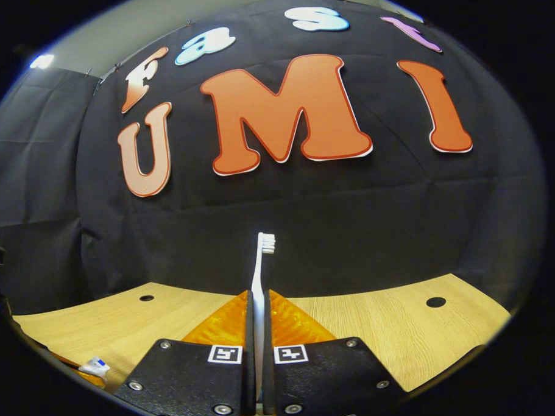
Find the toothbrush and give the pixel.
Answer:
(258, 279)

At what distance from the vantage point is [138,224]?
0.571 m

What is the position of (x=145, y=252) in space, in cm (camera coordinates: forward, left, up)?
(58.7, 46.5, -17.3)

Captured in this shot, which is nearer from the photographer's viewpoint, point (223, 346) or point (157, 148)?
point (223, 346)

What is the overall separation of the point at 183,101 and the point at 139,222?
469 millimetres

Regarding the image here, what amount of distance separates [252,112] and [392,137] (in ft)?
1.029

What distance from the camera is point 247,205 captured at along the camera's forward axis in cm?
46.0

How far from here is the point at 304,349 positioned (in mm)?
66

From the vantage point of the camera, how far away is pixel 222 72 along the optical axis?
405mm

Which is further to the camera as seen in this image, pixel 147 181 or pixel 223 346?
pixel 147 181

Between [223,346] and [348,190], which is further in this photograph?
[348,190]

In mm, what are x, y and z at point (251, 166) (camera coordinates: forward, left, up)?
(437, 56, 106)

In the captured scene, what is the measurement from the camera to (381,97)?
0.344 meters

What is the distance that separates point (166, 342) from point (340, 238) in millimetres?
412

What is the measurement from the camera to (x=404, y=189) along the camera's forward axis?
374mm

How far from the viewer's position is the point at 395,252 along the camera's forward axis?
1.317ft

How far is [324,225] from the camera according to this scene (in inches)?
16.91

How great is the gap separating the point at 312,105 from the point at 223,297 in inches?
23.50
